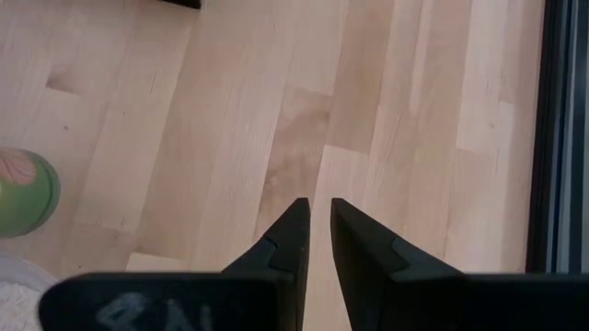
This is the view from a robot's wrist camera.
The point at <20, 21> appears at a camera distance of 23.7 centimeters.
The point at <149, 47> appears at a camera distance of 25.5 centimeters.
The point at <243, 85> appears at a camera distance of 26.9 centimeters.
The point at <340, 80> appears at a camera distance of 29.0 centimeters.
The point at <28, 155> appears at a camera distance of 21.5 centimeters.
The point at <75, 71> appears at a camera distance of 24.1 centimeters.
